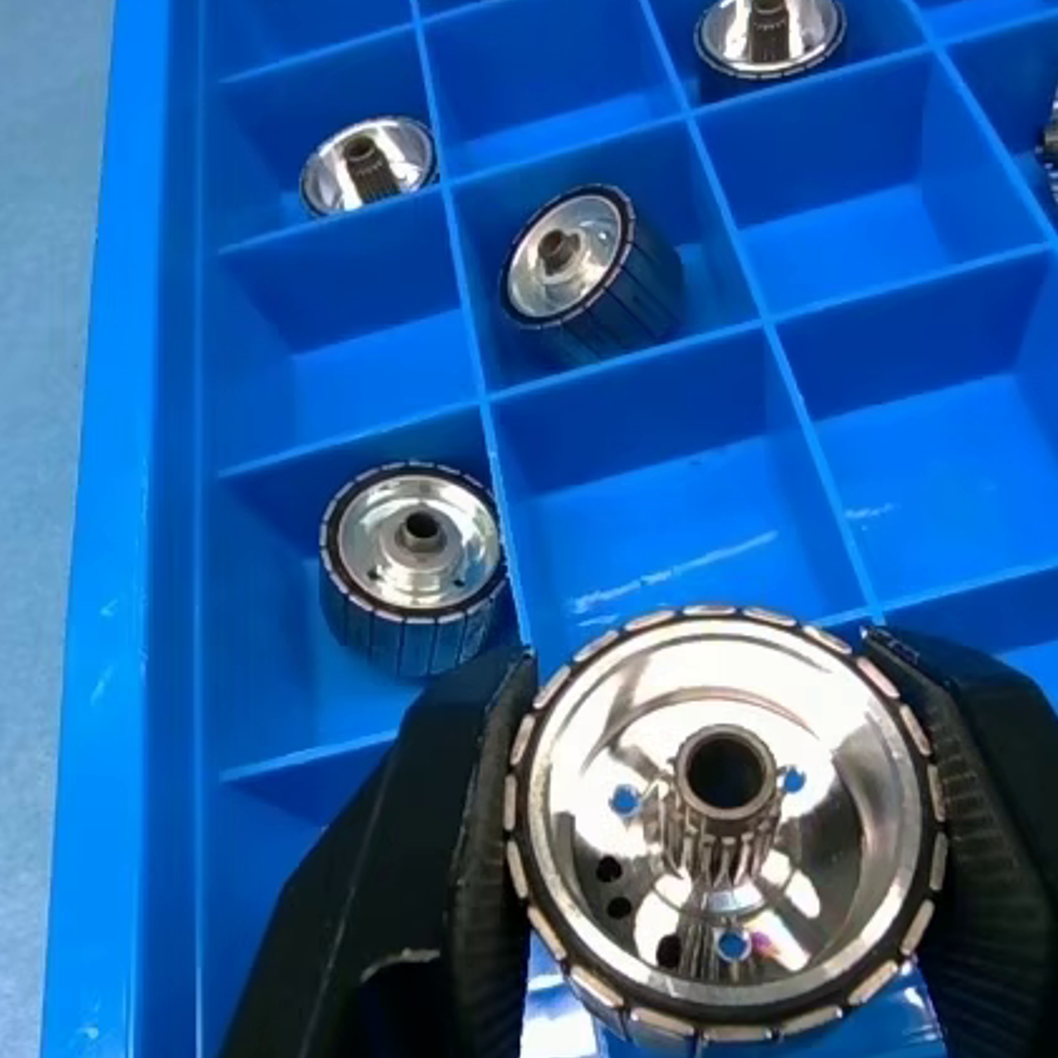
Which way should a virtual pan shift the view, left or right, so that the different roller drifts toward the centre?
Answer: right
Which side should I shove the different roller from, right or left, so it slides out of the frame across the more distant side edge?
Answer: right
